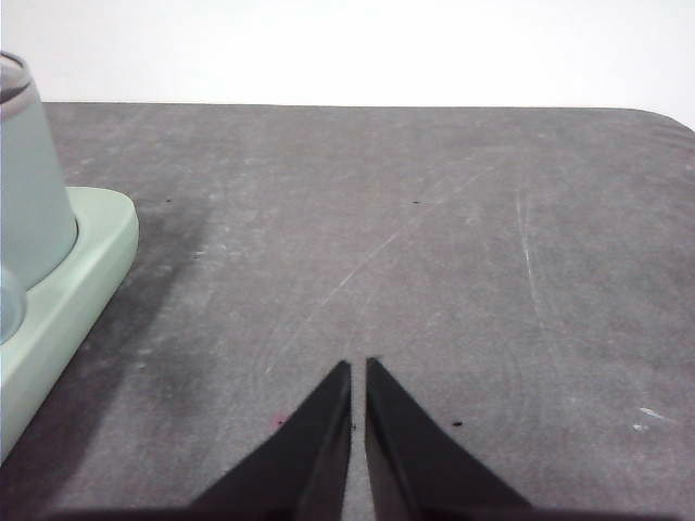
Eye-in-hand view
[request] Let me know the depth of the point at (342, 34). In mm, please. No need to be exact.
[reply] 635 millimeters
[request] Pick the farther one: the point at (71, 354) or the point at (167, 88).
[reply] the point at (167, 88)
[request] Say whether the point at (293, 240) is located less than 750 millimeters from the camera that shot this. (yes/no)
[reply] yes
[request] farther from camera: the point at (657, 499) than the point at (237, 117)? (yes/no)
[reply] no
